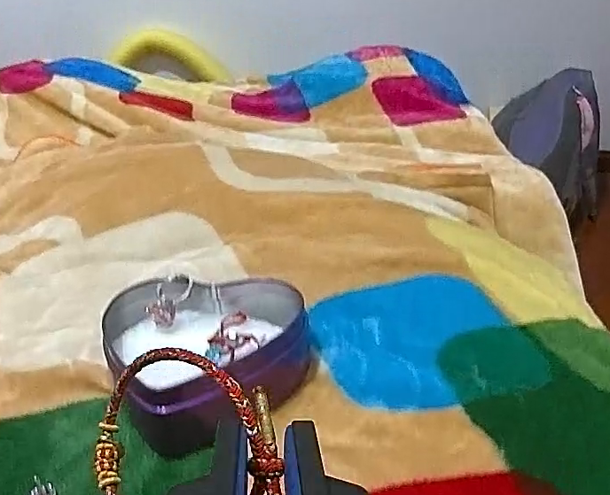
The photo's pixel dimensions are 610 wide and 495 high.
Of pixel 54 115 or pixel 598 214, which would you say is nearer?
pixel 54 115

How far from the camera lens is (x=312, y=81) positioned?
787mm

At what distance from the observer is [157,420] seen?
8.13 inches

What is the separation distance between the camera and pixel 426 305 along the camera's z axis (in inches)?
11.54

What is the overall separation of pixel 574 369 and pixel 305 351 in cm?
13.9

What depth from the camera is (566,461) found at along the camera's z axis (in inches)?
7.82

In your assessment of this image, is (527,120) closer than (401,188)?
No

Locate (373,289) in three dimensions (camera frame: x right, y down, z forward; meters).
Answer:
(0.039, 0.023, 0.309)

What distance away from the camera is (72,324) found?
0.311 m

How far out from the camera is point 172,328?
0.879 ft

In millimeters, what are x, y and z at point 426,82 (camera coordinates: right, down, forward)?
(170, -231, 730)

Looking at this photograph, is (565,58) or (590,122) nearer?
(590,122)

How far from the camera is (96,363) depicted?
271mm

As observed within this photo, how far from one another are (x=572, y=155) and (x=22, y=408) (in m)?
1.348

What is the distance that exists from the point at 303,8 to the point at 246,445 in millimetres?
1443

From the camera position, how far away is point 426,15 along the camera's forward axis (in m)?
1.385

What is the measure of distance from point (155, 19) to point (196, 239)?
4.044 feet

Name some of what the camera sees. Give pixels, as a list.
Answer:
- red-and-gold braided bracelet (175,369)
